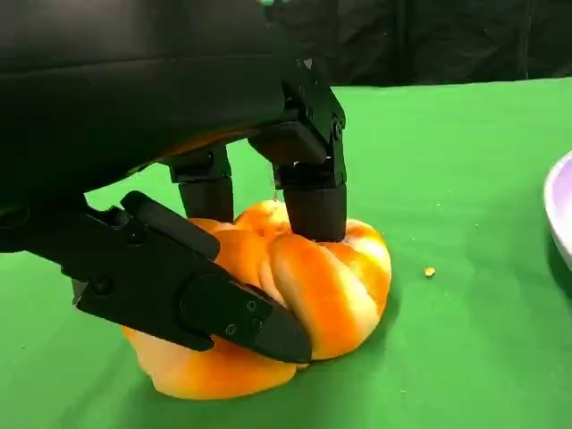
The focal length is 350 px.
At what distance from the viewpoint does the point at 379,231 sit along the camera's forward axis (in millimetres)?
193

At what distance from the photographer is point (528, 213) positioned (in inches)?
7.20

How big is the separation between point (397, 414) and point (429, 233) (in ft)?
0.32

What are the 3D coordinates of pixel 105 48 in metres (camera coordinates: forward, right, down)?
(0.056, -0.030, -0.027)

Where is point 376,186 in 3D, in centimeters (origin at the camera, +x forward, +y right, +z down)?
(23.4, 5.7, -2.0)

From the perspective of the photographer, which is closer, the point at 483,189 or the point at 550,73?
the point at 483,189

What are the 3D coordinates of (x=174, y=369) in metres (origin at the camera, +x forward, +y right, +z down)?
(0.113, -0.038, 0.050)

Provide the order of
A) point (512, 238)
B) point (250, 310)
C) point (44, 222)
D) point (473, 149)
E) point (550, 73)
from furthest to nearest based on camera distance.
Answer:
point (550, 73), point (473, 149), point (512, 238), point (250, 310), point (44, 222)

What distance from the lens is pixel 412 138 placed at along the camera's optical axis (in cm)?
28.7

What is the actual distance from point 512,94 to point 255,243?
329mm

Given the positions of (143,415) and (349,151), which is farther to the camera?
(349,151)

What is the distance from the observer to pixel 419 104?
1.156 feet

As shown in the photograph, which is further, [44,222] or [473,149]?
[473,149]

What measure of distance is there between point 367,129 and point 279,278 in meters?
0.24

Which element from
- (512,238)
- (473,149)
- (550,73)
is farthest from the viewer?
(550,73)

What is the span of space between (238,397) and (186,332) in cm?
5.3

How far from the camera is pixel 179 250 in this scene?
0.282ft

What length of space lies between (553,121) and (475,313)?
0.690 feet

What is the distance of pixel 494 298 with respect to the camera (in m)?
0.14

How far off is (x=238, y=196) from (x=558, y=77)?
0.76 metres

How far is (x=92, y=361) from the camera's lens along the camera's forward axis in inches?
6.03

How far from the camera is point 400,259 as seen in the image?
172 mm

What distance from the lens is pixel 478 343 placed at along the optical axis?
0.419 feet
